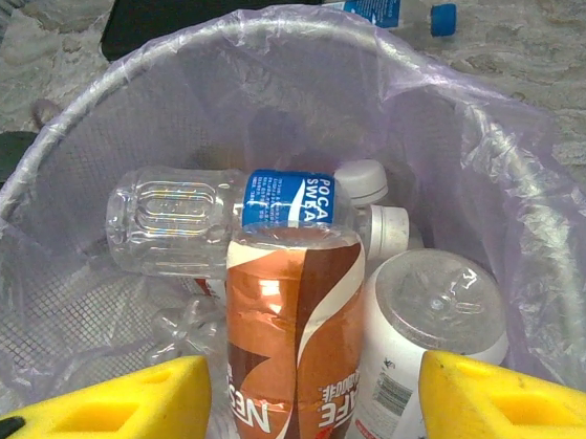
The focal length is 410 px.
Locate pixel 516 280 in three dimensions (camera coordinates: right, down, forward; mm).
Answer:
(60, 16, 107)

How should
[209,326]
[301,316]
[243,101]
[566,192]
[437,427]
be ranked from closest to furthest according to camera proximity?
1. [437,427]
2. [566,192]
3. [301,316]
4. [243,101]
5. [209,326]

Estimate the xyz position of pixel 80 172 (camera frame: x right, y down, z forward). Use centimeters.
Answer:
(-11.6, -2.6, 22.8)

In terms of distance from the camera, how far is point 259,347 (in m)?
0.16

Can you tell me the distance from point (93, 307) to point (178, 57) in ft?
0.53

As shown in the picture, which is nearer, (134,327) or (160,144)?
(160,144)

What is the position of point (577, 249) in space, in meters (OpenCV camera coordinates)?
(0.072, 0.008, 0.099)

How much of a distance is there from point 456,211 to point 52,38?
31.57 inches

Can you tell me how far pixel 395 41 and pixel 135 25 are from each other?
20.29 inches

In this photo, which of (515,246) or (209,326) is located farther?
(209,326)

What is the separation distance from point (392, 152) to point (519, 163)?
0.10 meters

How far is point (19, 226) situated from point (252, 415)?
0.15 meters

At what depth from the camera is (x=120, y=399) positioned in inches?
2.83

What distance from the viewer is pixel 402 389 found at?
0.18 metres

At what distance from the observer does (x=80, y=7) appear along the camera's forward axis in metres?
0.72

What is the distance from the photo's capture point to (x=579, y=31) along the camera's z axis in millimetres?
390

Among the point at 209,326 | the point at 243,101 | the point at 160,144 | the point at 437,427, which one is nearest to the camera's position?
the point at 437,427

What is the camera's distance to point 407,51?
0.447 feet

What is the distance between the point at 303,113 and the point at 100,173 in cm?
12.2

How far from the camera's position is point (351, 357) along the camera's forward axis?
0.551 feet

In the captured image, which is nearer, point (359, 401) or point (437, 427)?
point (437, 427)

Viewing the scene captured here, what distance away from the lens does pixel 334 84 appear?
0.18 metres

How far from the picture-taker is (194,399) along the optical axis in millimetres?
84
